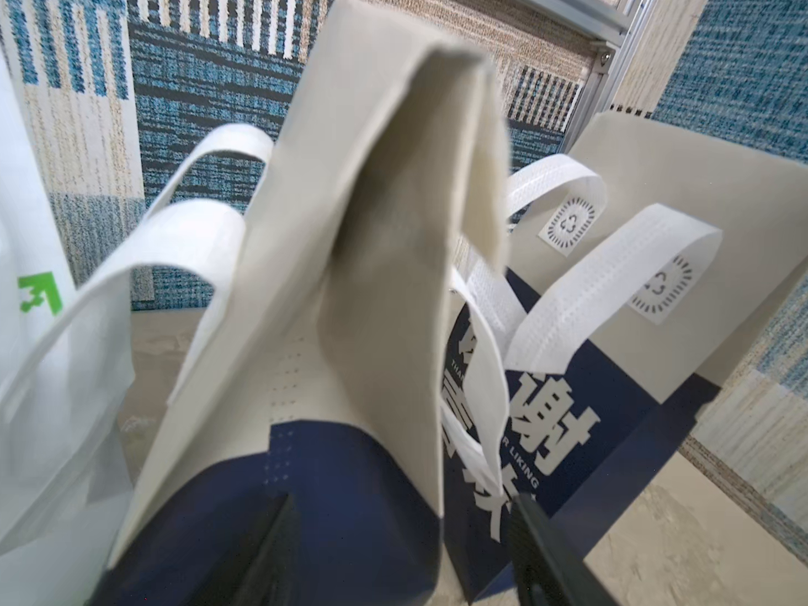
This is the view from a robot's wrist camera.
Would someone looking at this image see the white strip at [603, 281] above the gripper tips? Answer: yes
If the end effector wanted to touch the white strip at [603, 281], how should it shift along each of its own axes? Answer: 76 mm to the right, then 30 mm up, then 70 mm forward
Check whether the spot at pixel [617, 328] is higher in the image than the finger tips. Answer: yes
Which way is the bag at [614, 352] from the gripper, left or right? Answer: right
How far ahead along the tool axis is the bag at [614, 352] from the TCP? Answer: 91 mm
